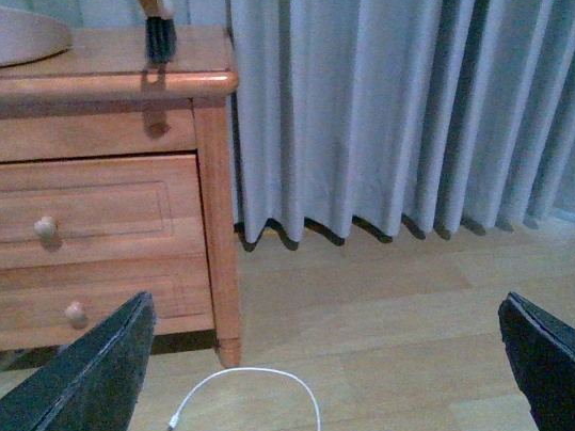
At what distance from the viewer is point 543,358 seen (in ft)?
0.279

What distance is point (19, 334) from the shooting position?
59.5 cm

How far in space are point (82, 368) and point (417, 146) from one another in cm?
101.5

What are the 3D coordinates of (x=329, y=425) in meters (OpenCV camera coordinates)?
(0.066, 0.335, 0.676)

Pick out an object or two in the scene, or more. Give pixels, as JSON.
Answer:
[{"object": "white cable", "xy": [296, 378]}]

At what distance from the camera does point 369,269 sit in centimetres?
103.0

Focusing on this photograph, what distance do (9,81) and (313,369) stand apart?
63.1cm

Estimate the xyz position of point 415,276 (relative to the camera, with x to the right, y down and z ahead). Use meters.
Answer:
(0.304, 0.146, 1.007)

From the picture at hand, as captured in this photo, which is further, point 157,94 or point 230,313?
point 230,313

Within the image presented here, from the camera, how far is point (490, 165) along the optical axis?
1.060m

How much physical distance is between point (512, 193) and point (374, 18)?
0.624 meters

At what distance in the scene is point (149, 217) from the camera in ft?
1.805

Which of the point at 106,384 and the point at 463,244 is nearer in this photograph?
the point at 106,384

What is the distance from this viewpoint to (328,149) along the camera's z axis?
970mm

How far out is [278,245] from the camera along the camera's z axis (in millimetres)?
1110

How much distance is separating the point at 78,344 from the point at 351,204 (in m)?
0.948

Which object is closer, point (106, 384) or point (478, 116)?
point (106, 384)

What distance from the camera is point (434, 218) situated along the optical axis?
1.137 meters
